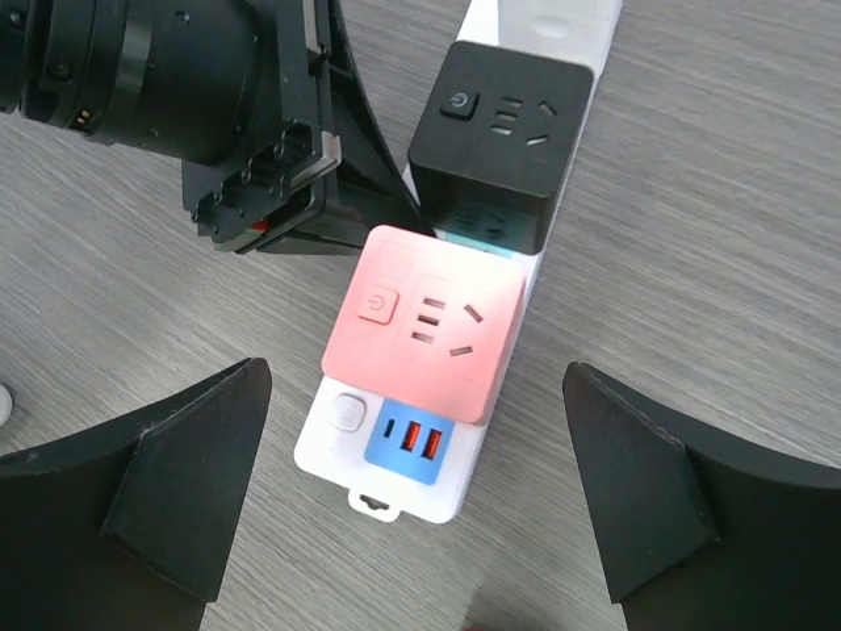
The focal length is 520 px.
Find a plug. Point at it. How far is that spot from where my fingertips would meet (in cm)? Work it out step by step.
Where the fingertips would meet: pixel (412, 377), depth ≈ 14.9 cm
Plug: pixel (492, 151), depth ≈ 18.8 cm
Forward = object depth - fingertip depth = 18.8 - 14.9 = 3.9 cm
Right of the fingertips ≈ 2.8 cm
Down from the fingertips ≈ -7.7 cm
Total distance = √(forward² + right² + down²) = √(3.9² + 2.8² + (-7.7)²) = 9.1 cm
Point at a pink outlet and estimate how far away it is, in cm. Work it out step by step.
Pixel: (422, 338)
Edges: (347, 295), (509, 349)
Apparent span = √((509 - 347)² + (349 - 295)²) = 171 px
Physical span ≈ 6.0 cm
Distance from the camera = focal length · physical span / apparent span = 520 · 6.0 / 171 = 18.2 cm
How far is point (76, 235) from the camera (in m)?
0.321
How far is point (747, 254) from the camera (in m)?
0.253
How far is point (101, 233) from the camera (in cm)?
31.9
